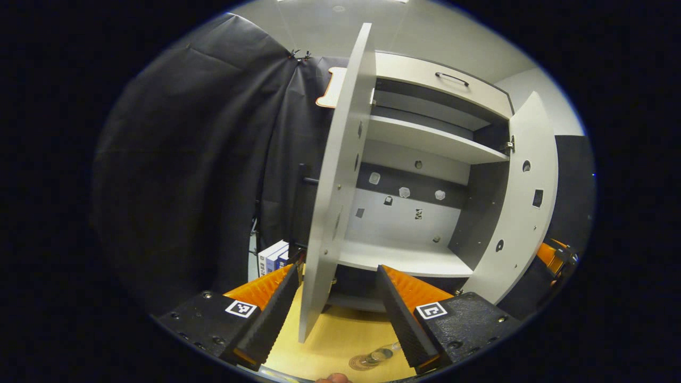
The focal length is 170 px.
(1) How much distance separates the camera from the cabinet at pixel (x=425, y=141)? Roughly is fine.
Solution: ~480 mm
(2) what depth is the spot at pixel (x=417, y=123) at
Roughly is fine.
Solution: ~620 mm
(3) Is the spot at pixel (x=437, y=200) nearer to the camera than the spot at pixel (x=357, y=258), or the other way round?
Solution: the spot at pixel (x=357, y=258)
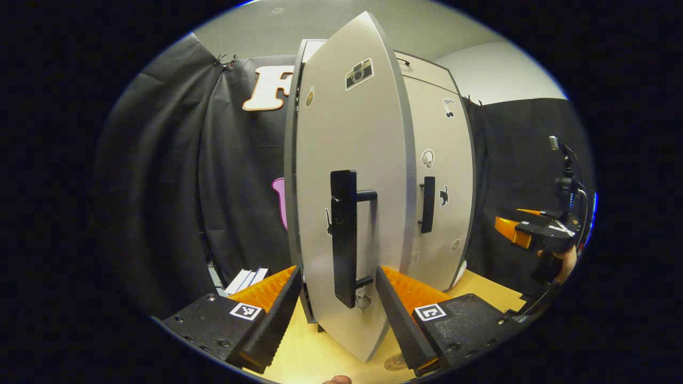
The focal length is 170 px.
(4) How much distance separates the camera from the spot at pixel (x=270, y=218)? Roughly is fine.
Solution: ~621 mm
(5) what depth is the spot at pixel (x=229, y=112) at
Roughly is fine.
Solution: ~510 mm
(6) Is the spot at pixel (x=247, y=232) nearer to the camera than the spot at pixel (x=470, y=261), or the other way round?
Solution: the spot at pixel (x=247, y=232)
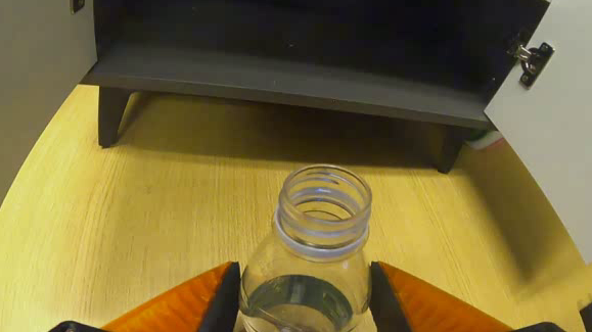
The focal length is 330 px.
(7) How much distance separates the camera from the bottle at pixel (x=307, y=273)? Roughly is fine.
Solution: ~118 mm
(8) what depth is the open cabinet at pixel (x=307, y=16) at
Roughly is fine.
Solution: ~421 mm
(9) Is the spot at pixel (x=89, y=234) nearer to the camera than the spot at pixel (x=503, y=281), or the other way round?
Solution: the spot at pixel (x=89, y=234)
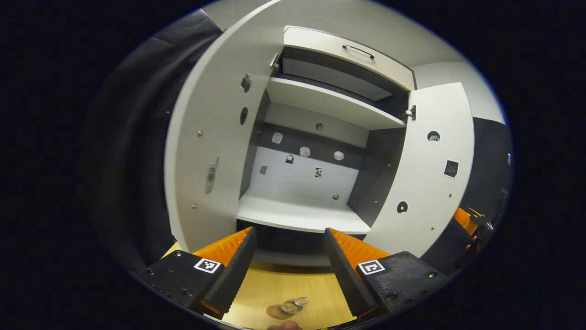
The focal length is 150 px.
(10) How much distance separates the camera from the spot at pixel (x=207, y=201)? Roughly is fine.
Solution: ~189 mm
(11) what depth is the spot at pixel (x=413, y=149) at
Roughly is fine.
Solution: ~333 mm
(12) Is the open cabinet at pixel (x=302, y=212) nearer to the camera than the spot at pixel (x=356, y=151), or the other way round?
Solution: the open cabinet at pixel (x=302, y=212)
